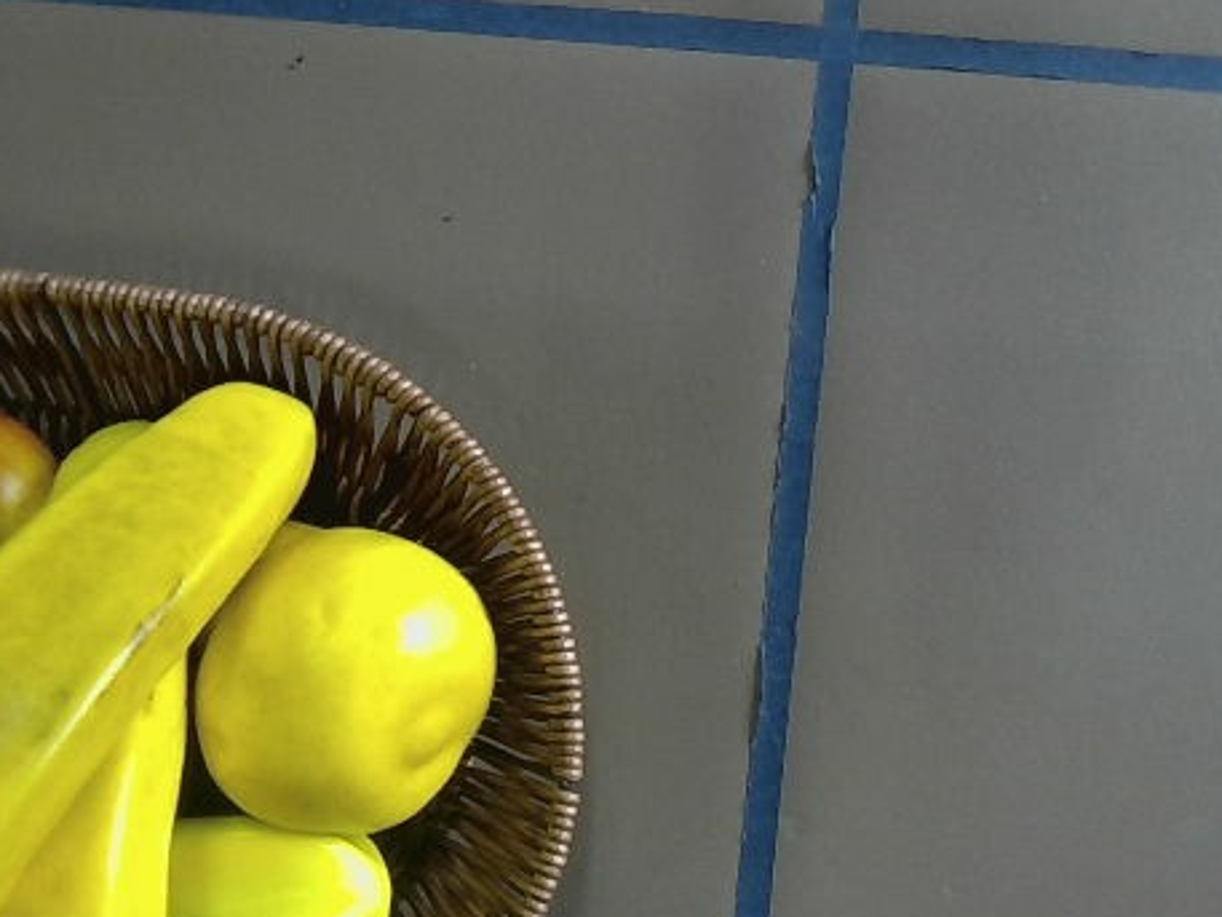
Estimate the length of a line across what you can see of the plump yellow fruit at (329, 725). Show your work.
Physical size ~ 7.5 cm
Edge pixels: (295, 828), (392, 536)
Size in pixels = sqrt((392 - 295)**2 + (828 - 536)**2) = 308 px
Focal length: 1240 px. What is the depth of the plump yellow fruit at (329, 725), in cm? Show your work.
Distance = focal length * physical size / size in pixels = 1240 * 7.5 / 308 = 30.2 cm
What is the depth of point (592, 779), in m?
0.36
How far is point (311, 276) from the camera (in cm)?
36.7
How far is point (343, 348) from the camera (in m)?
0.32
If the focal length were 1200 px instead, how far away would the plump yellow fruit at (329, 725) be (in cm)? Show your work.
Distance = focal length * physical size / size in pixels = 1200 * 7.5 / 308 = 29.2 cm
